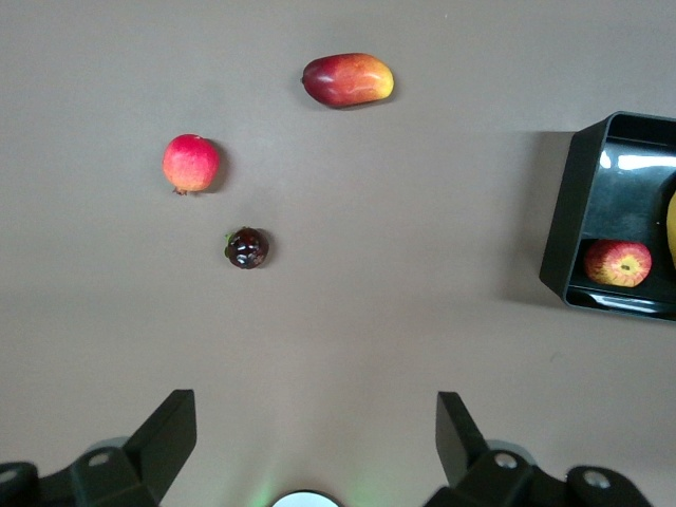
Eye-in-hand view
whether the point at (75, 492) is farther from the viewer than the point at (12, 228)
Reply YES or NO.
NO
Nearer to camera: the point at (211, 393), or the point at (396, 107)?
Should be the point at (396, 107).
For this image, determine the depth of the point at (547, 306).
Roughly 622 millimetres from the viewpoint.
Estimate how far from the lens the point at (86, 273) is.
Roughly 661 millimetres from the viewpoint.
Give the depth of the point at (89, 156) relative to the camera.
It's 626 millimetres away.
